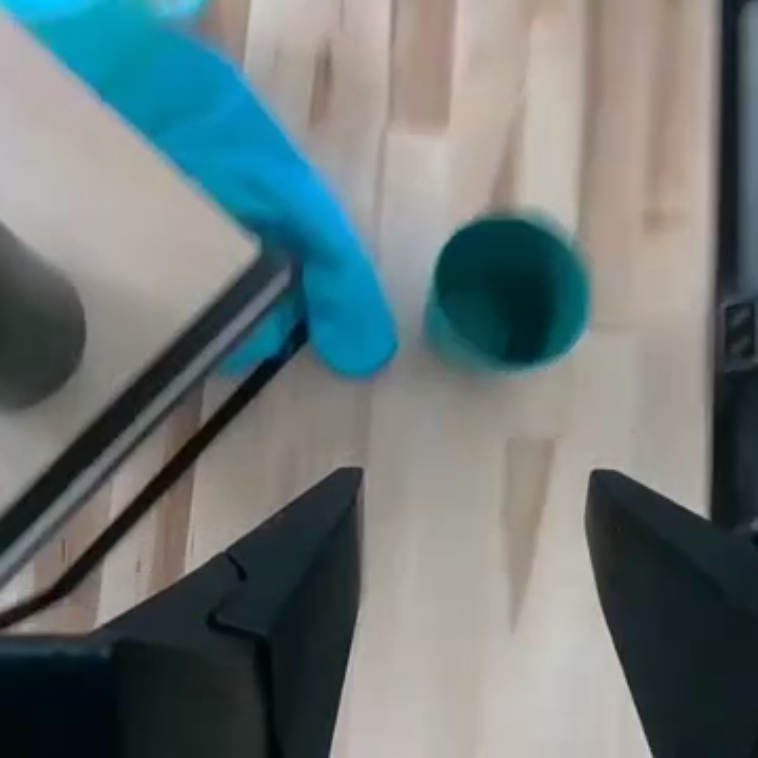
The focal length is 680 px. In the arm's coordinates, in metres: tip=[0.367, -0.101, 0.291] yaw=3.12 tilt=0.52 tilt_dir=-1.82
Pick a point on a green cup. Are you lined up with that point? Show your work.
Green cup: pixel (508, 308)
Where the gripper would land: (381, 496)
Gap right in the picture ≈ 0.077 m
Gap up in the picture ≈ 0.115 m
Picture right, in the arm's axes = (cos(yaw), sin(yaw)) = (cos(3.12), sin(3.12)) = (-1.000, 0.022)
Picture up, in the arm's axes = (-sin(yaw), cos(yaw)) = (-0.022, -1.000)
Move = gap right * picture right + gap up * picture up = 0.077 * (-1.000, 0.022) + 0.115 * (-0.022, -1.000) = (-0.080, -0.113) m
New position = tip + move = (0.367, -0.101) + (-0.080, -0.113) = (0.287, -0.214) m
Distance to move = sqrt((-0.080)^2 + (-0.113)^2) = 0.138 m
Lined up (within 0.02 m)? 0.138 >= 0.02, so no
